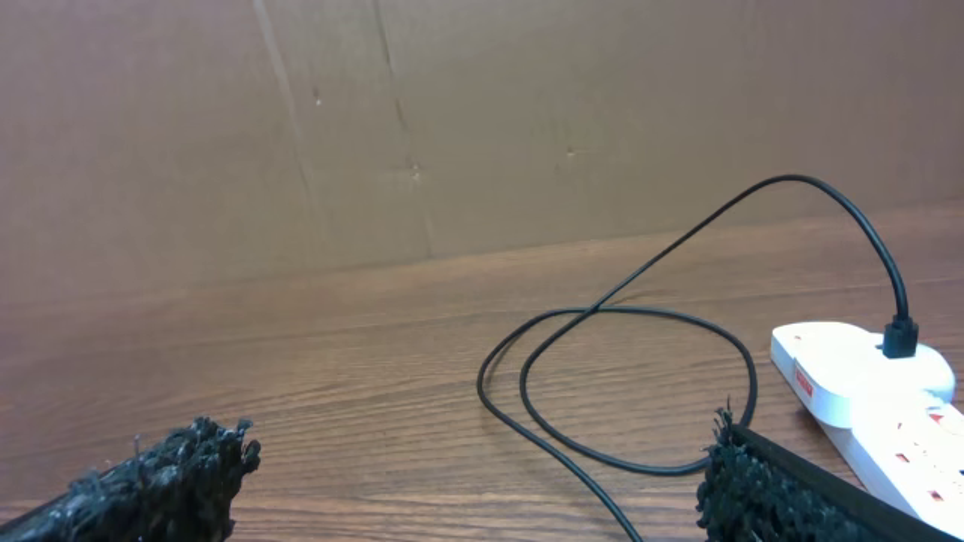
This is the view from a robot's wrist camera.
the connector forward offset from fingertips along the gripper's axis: 6.2 inches.
